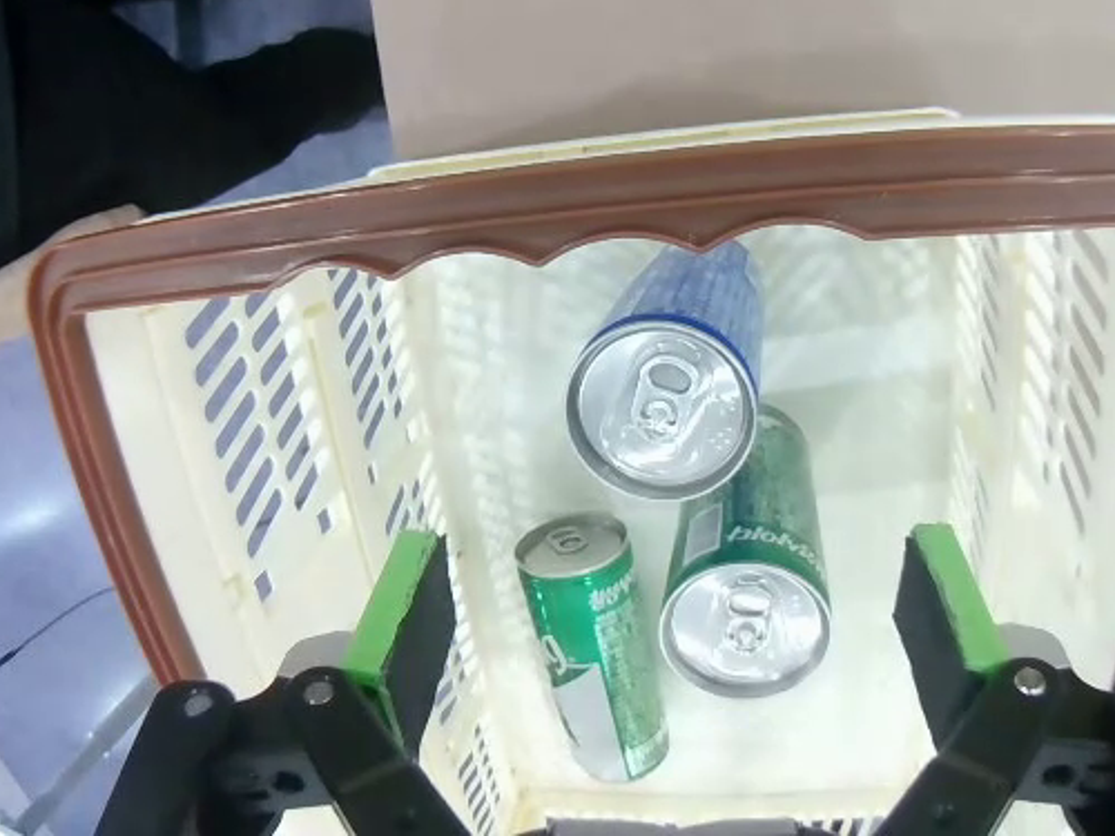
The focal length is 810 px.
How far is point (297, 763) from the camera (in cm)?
8.4
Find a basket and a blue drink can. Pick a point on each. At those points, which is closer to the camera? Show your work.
Basket: pixel (291, 380), depth ≈ 25.5 cm
Blue drink can: pixel (663, 391), depth ≈ 20.9 cm
Comparison: 20.9 < 25.5
Closer: blue drink can
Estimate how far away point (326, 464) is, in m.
0.272
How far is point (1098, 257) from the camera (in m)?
0.164
